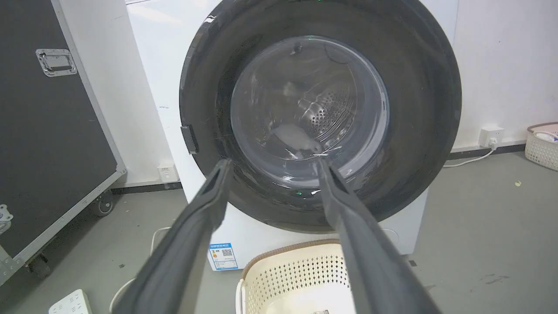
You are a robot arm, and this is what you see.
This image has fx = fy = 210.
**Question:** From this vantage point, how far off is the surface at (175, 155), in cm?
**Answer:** 48.2cm

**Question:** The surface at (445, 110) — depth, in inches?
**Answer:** 13.9in

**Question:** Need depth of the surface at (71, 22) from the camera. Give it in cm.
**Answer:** 83.2cm

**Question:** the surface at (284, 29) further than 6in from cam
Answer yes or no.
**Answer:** yes

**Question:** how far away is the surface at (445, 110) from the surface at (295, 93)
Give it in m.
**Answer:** 0.275m

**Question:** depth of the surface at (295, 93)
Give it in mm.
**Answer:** 458mm

